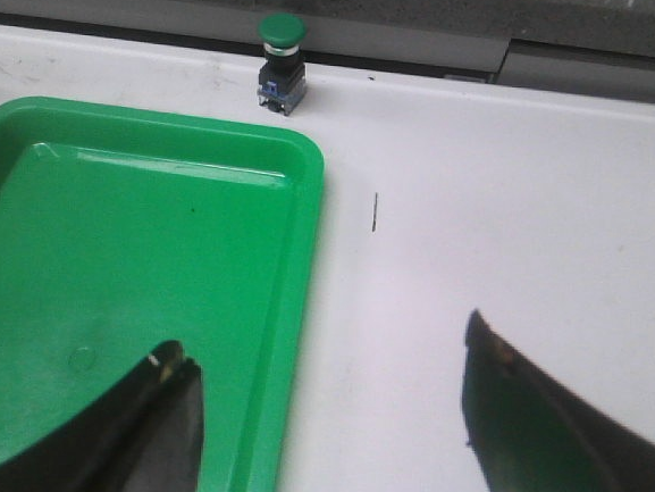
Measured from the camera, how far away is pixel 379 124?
1.598ft

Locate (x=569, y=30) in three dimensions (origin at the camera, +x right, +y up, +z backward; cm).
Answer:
(19.9, 17.8, -46.2)

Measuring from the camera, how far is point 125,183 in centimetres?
42.8

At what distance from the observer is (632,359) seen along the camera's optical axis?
37.7 cm

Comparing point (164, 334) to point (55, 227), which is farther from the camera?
point (55, 227)

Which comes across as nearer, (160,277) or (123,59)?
(160,277)

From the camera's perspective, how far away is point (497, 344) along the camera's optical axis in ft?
0.343

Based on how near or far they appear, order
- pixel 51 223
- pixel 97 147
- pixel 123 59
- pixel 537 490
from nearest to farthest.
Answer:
pixel 537 490
pixel 51 223
pixel 97 147
pixel 123 59

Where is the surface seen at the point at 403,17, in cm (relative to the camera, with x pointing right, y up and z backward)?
(6.4, 19.3, -47.0)

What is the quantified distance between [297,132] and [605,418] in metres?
0.373

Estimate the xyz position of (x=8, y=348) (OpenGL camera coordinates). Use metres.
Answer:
(-0.198, -0.063, -0.349)

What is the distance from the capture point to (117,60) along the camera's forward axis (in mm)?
510

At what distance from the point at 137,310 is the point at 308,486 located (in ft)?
0.507

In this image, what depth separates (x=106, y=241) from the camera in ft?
1.303

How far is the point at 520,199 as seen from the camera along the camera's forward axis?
450 mm

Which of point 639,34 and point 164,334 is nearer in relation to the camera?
point 164,334

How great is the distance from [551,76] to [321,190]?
0.266 metres

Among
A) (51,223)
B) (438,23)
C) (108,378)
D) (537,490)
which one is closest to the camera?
(537,490)

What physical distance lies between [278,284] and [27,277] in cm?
16.9

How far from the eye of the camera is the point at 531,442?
84 millimetres

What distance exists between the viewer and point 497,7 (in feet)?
1.485

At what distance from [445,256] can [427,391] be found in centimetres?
10.5

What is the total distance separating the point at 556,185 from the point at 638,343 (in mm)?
139
